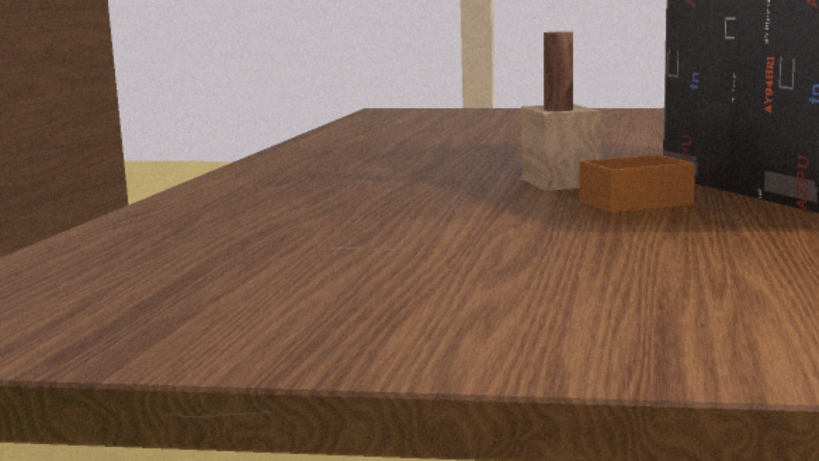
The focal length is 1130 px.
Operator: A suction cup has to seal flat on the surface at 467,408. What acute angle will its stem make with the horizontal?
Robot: 1°
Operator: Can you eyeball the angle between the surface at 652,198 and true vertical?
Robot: 0°
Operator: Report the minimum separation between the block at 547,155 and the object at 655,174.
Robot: 5.2 centimetres
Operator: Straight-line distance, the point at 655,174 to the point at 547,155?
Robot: 11.8 centimetres
